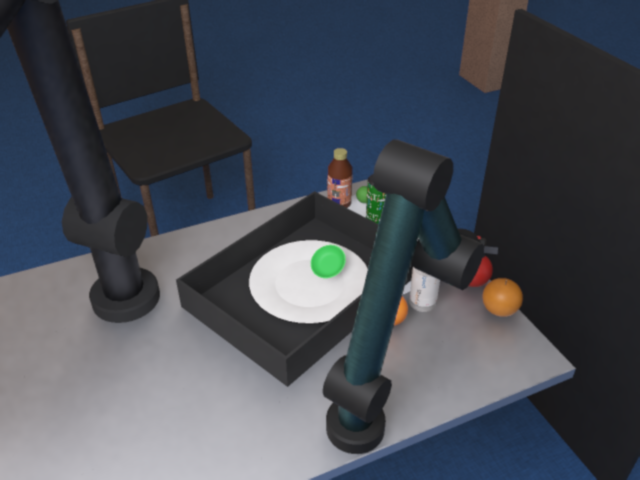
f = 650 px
the bowl at 328,261 camera range (metres): 1.38
the plate at 300,288 camera range (metres): 1.34
the spot at pixel 151,300 camera range (metres): 1.29
